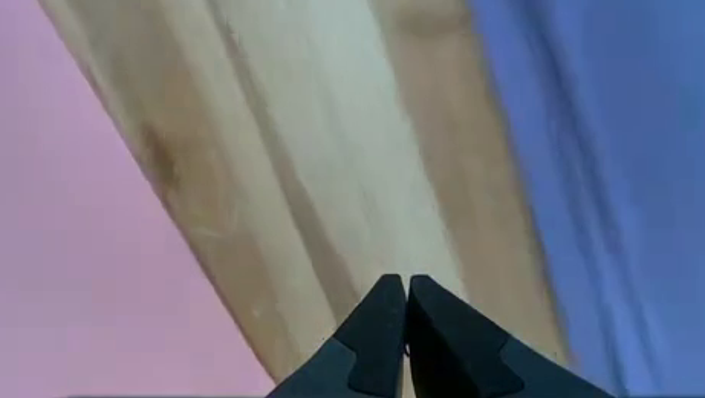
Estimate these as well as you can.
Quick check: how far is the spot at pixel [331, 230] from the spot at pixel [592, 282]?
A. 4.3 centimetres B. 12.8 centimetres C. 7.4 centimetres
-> C
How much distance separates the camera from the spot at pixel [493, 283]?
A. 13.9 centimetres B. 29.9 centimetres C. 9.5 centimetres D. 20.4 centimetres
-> A
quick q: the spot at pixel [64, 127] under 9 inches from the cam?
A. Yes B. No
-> A
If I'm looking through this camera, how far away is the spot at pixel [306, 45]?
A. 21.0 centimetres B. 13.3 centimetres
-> B
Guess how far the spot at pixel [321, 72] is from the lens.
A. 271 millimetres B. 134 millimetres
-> B
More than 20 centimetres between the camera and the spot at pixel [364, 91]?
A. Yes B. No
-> B
